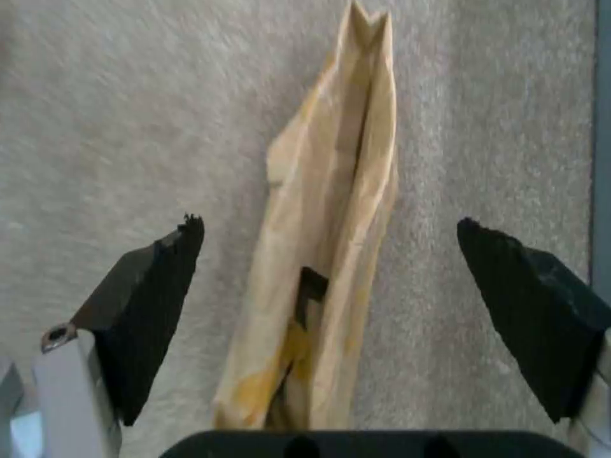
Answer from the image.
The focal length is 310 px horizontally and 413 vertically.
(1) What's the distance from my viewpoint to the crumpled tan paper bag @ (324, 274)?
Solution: Its depth is about 16.2 cm.
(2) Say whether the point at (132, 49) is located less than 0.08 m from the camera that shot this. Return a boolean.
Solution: false
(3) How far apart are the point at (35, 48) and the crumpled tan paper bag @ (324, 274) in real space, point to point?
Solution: 18.4 cm or so.
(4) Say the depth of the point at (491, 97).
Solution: Estimated at 22.8 cm.
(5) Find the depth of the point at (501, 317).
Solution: About 10.0 cm from the camera.
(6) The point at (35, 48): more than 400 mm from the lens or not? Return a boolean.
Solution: false
